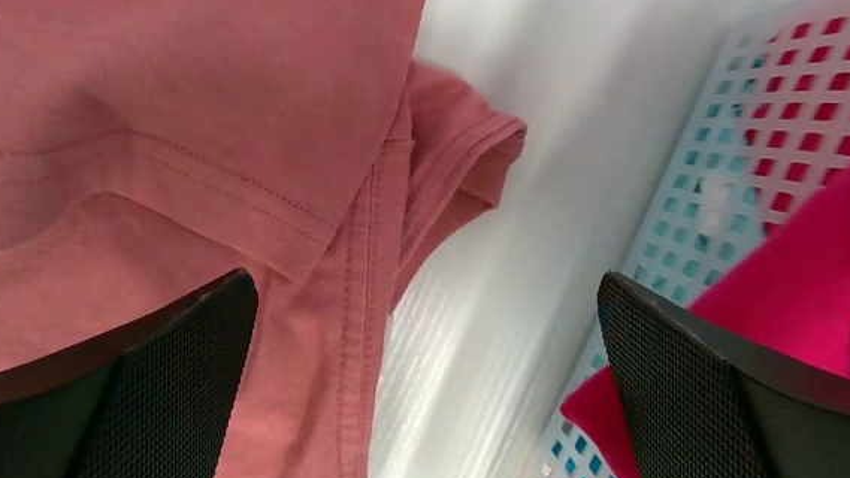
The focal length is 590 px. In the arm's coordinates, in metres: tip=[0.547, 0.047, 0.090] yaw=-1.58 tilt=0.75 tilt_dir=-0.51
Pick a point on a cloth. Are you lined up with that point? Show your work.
Cloth: at (194, 99)
Spot straight below the gripper: (376, 244)
Gap right in the image ≈ -0.048 m
Gap up in the image ≈ 0.044 m
Image right, in the arm's axes = (cos(yaw), sin(yaw)) = (cos(-1.58), sin(-1.58)) = (-0.009, -1.000)
Image up, in the arm's axes = (-sin(yaw), cos(yaw)) = (1.000, -0.009)
Move = gap right · image right + gap up · image up = -0.048 · (-0.009, -1.000) + 0.044 · (1.000, -0.009) = (0.044, 0.048) m
Target = tip + move = (0.547, 0.047) + (0.044, 0.048) = (0.591, 0.095) m
Distance to move = √(0.044² + 0.048²) = 0.065 m
Lined up (within 0.02 m)? 0.065 ≥ 0.02, so no
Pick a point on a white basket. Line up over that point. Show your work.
White basket: at (808, 81)
Spot straight below the gripper: (376, 244)
Gap right in the image ≈ 0.142 m
Gap up in the image ≈ 0.050 m
Image right, in the arm's axes = (cos(yaw), sin(yaw)) = (cos(-1.58), sin(-1.58)) = (-0.009, -1.000)
Image up, in the arm's axes = (-sin(yaw), cos(yaw)) = (1.000, -0.009)
Move = gap right · image right + gap up · image up = 0.142 · (-0.009, -1.000) + 0.050 · (1.000, -0.009) = (0.049, -0.142) m
Target = tip + move = (0.547, 0.047) + (0.049, -0.142) = (0.596, -0.095) m
Distance to move = √(0.049² + (-0.142)²) = 0.150 m
Already lined up (within 0.02 m)? 0.150 ≥ 0.02, so no
